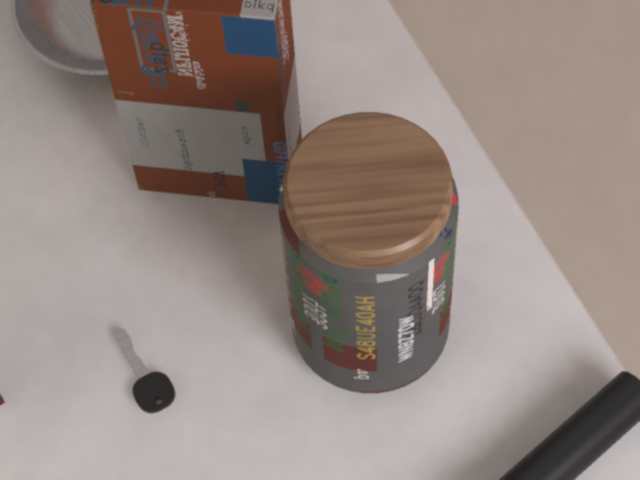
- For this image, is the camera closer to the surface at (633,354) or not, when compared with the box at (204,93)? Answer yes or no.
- No
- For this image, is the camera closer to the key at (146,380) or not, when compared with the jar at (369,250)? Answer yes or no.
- No
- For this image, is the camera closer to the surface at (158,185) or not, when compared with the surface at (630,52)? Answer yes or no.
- Yes
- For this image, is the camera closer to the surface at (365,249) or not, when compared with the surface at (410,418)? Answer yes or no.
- Yes
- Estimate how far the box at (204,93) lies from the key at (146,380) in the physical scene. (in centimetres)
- About 15.3 cm, straight-line.
